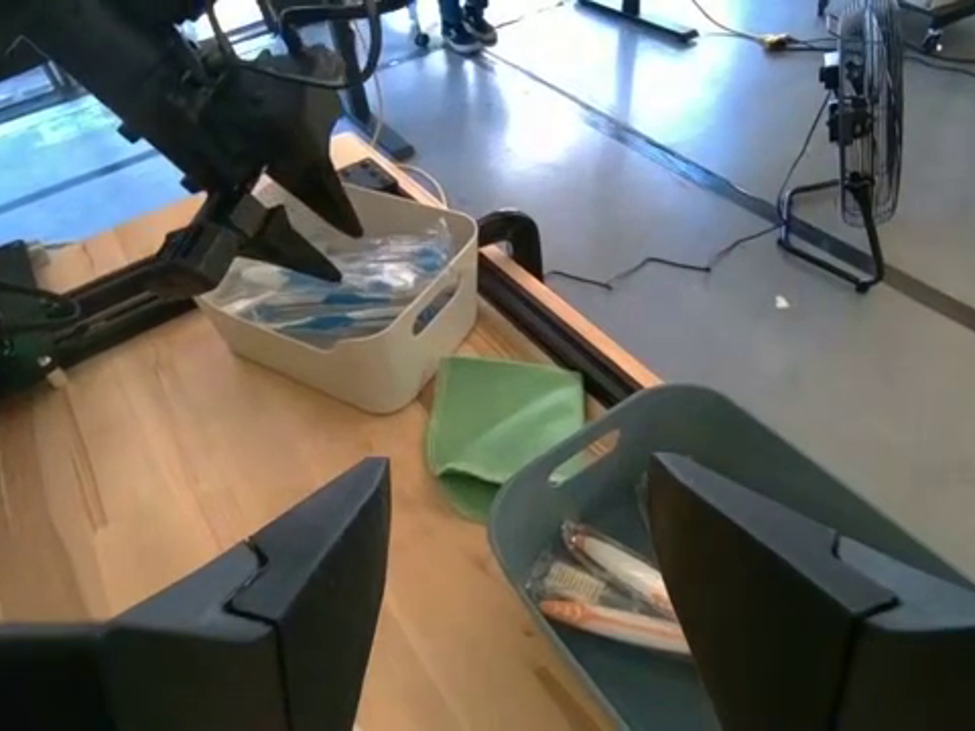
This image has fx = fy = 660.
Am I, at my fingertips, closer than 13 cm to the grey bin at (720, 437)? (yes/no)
no

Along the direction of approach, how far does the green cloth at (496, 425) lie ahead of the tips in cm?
28 cm

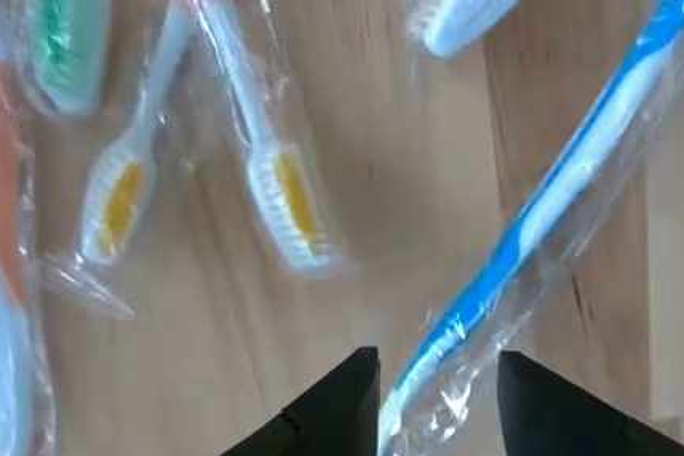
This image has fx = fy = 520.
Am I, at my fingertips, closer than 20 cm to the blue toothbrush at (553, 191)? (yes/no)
yes

